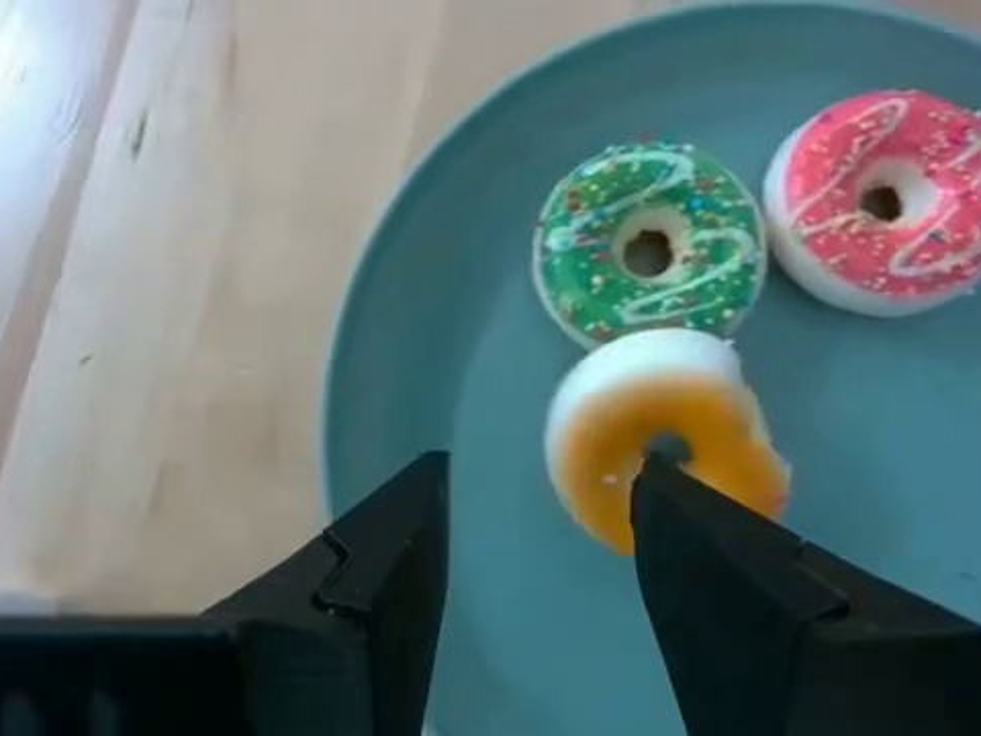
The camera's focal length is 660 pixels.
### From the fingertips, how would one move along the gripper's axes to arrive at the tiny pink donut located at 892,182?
72 mm to the right, 46 mm up, 44 mm forward

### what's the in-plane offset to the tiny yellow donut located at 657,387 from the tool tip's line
19 mm to the right, 13 mm up

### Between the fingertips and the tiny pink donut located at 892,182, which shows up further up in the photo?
the tiny pink donut located at 892,182

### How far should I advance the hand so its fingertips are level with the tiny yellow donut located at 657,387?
14 mm

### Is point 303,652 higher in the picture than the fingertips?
no

